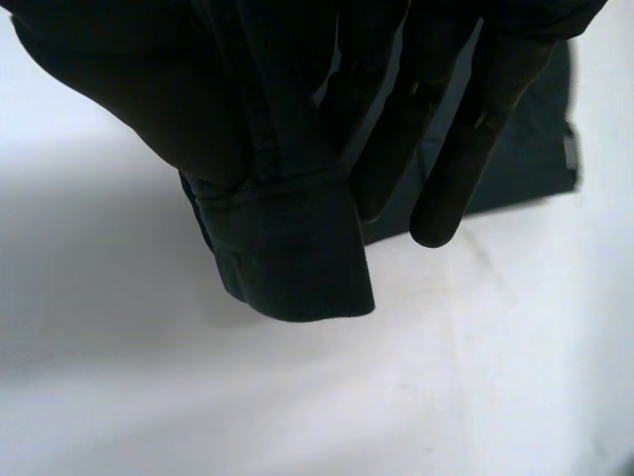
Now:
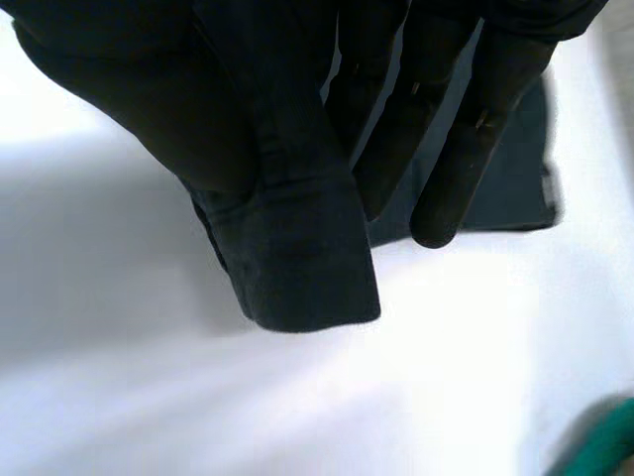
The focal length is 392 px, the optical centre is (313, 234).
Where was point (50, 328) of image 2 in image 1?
[189, 299]
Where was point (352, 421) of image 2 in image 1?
[425, 416]
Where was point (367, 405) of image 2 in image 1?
[440, 402]
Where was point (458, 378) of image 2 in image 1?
[526, 391]
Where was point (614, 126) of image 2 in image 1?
out of view
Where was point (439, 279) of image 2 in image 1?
[514, 294]
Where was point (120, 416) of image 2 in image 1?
[237, 379]
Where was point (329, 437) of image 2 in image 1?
[404, 427]
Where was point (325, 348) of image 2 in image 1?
[407, 345]
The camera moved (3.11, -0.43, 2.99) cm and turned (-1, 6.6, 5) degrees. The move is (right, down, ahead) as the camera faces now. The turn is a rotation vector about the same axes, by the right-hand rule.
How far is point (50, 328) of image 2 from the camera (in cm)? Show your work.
Match in image 1: (189, 299)
Lens distortion: small
Corrected for the turn = (189, 299) rotated by (1, -6.6, -5) degrees = (144, 308)
Parallax in x = 144 - 50 = 94 px
Pixels from centre = 144 - 313 = -169 px
Depth = (focal length · move right - pixels from centre · move ahead) / parallax = (392 · 3.11 - (-169) · 2.99) / 94 = (1219.12 - (-505.31)) / 94 = 1724.43 / 94 = 18.3 cm
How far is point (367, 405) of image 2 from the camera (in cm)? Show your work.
Match in image 1: (440, 402)
Lens distortion: small
Corrected for the turn = (440, 402) rotated by (1, -6.6, -5) degrees = (404, 380)
Parallax in x = 404 - 367 = 37 px
Pixels from centre = 404 - 313 = 91 px
Depth = (focal length · move right - pixels from centre · move ahead) / parallax = (392 · 3.11 - 91 · 2.99) / 37 = (1219.12 - 272.09) / 37 = 947.03 / 37 = 25.6 cm
